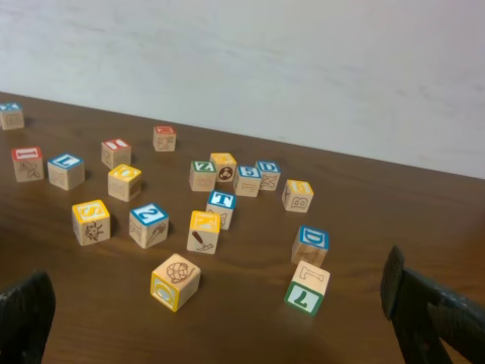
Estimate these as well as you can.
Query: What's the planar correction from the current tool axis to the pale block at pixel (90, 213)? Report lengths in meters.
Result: The in-plane displacement from the gripper axis to the pale block at pixel (90, 213) amounts to 0.123 m to the left and 0.090 m down.
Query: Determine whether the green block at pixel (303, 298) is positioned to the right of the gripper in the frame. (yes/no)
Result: Yes
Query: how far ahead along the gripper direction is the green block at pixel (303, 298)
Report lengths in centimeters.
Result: The green block at pixel (303, 298) is 15.2 cm ahead.
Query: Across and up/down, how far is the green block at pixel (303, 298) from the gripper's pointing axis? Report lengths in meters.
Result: In the gripper's frame, pointing the fingers straight at the green block at pixel (303, 298) calls for a shift of 0.077 m to the right and 0.147 m down.
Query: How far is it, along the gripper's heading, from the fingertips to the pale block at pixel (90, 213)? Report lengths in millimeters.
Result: 203 mm along the approach axis.
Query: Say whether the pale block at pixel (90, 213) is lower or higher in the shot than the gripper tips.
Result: The pale block at pixel (90, 213) is higher in the shot.
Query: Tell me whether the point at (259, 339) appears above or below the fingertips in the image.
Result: The point at (259, 339) appears below the fingertips in the image.
